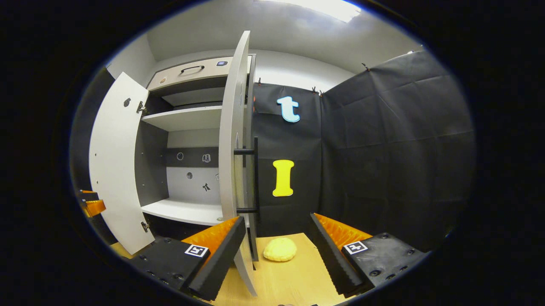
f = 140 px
The difference in camera distance, pixel (x=268, y=145) minus pixel (x=173, y=126), is 44.8 centimeters.
Along the camera's viewing axis, pixel (x=311, y=153) is 100.7 centimeters out.
Of the two, pixel (x=268, y=167) and pixel (x=191, y=226), the one nearest the camera is pixel (x=191, y=226).
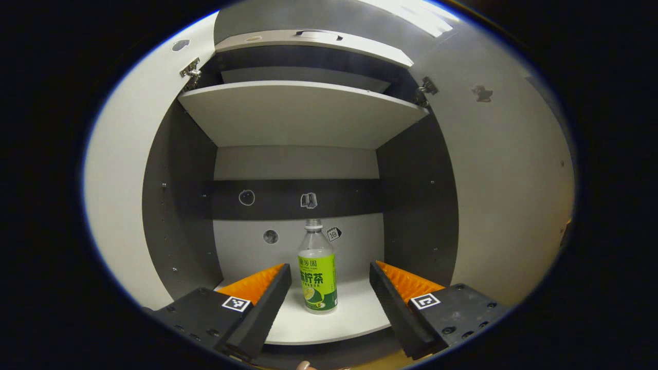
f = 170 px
The difference in camera distance, pixel (x=390, y=212) minus pixel (x=456, y=235), is 21.8 centimeters.
Along the camera's viewing axis, pixel (x=215, y=84) is 25.4 centimeters out.
Of the two, pixel (x=276, y=229) and pixel (x=441, y=135), the one nearest the camera is pixel (x=441, y=135).
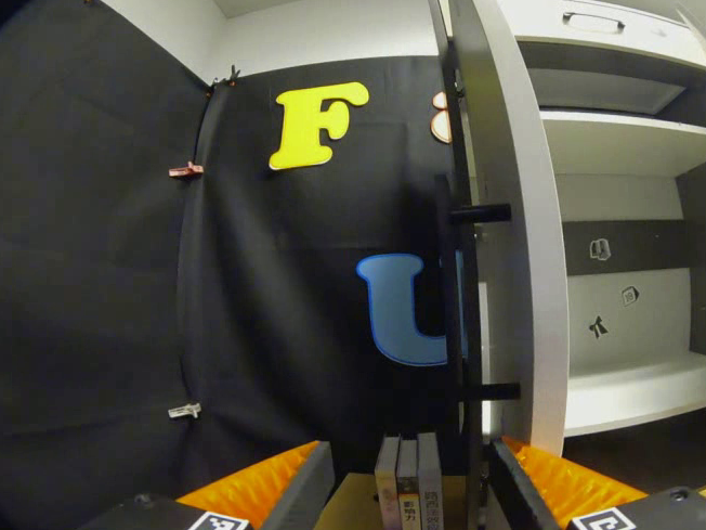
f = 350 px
Along the camera's viewing axis, pixel (x=194, y=298) is 84.8 centimeters out.
Of the two, pixel (x=379, y=143) and pixel (x=287, y=476), the one nearest the camera is pixel (x=287, y=476).
